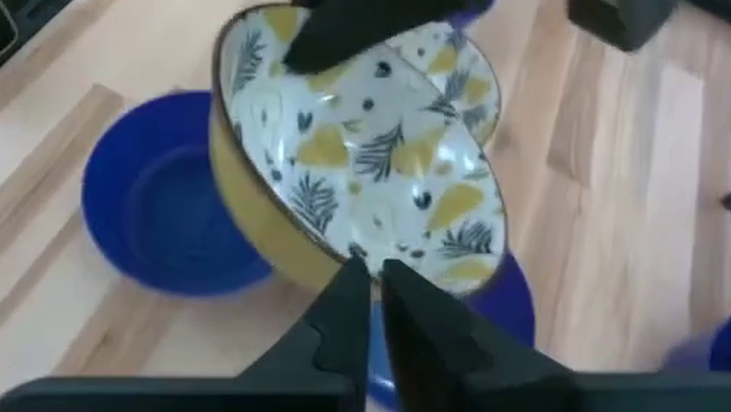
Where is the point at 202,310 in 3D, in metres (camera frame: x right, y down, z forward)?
(-0.089, 0.057, 0.256)

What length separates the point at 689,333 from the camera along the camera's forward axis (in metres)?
0.349

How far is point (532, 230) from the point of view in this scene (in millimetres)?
346

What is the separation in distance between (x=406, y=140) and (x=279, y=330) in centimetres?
13.2

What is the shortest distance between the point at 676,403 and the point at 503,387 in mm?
16

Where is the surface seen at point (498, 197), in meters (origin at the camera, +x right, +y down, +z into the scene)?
(0.051, -0.004, 0.190)

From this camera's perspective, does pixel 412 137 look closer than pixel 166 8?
Yes

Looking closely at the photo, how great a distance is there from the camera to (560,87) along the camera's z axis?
0.412 metres

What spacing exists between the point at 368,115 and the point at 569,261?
0.696ft

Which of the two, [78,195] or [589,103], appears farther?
[589,103]

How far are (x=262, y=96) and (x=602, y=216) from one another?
293 millimetres

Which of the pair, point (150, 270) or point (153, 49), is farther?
point (153, 49)

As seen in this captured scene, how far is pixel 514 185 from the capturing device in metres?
0.358

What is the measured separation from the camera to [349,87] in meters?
0.201

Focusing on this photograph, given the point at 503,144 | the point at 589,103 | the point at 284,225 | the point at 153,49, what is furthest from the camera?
the point at 589,103

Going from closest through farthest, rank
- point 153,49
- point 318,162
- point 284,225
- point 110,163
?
1. point 284,225
2. point 318,162
3. point 110,163
4. point 153,49

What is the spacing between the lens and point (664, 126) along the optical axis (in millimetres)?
428

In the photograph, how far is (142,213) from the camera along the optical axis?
0.267m

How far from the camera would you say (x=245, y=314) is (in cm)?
26.3

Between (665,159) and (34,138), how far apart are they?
0.470 meters

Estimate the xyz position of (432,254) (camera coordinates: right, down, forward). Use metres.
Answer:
(0.025, 0.018, 0.184)

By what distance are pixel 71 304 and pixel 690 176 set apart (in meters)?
0.462

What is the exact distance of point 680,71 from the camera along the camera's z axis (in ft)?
1.528
